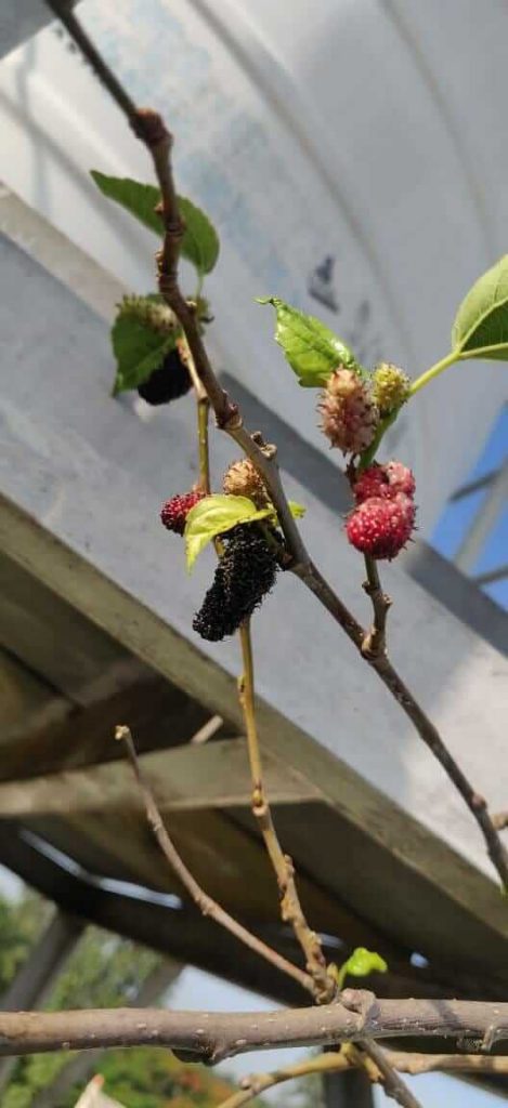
(1) Set the gripper width for the ripe dark mulberry near (236, 584): how wide is it? (in centimetres) Roughly is fine. Write numbers in words.
Solution: one centimetre
(2) Set the gripper width for the pink unripe mulberry near (349, 412): how wide is it? (in centimetres) Roughly is fine. Write numbers in words.
Solution: one centimetre
(3) I'm wondering how far the thin twig near (247, 698) is from the pink unripe mulberry near (349, 412). (in centimetres) Roughly is fine. Write numbers in words.
Solution: twelve centimetres
(4) Can you see whether the thin twig near (247, 698) or the pink unripe mulberry near (349, 412) is farther from the camera?
Solution: the thin twig
(5) What is the distance between the camera and the green leaf near (148, 218)? (in centimetres) Roughly is fine. Write numbers in words.
Solution: thirty-six centimetres
